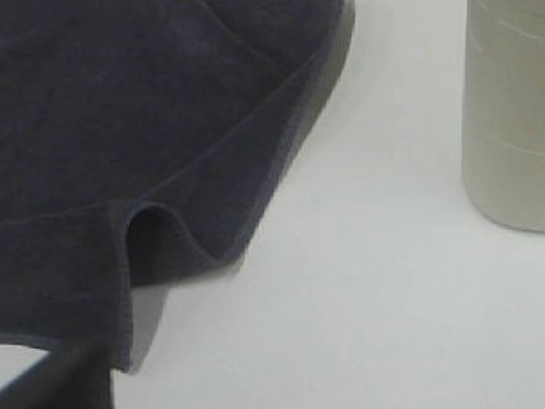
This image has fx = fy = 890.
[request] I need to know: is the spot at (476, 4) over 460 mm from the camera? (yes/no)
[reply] No.
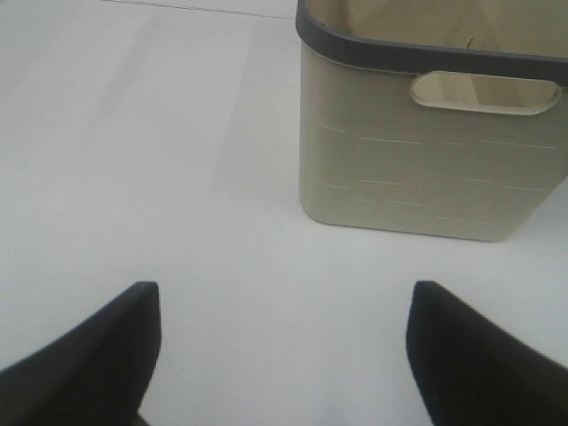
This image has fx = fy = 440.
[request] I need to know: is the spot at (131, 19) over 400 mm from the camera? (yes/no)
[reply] Yes.
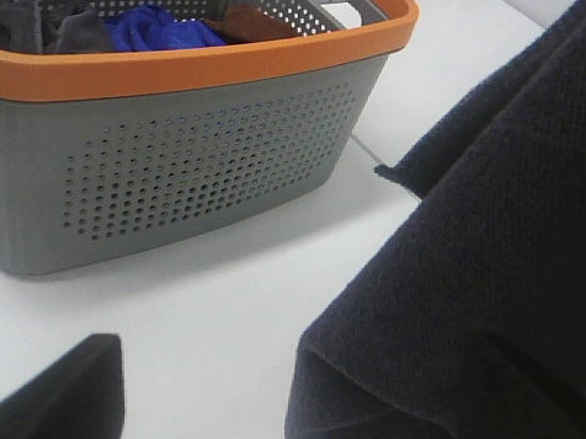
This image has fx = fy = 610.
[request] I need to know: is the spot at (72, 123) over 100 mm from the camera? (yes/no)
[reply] Yes.
